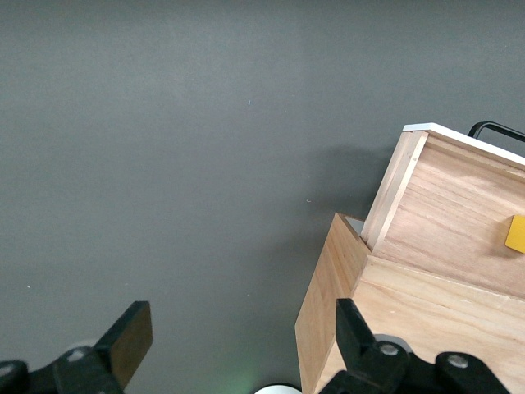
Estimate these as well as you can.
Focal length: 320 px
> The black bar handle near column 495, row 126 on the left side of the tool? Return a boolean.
false
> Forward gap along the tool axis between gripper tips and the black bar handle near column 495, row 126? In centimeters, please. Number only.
27.2
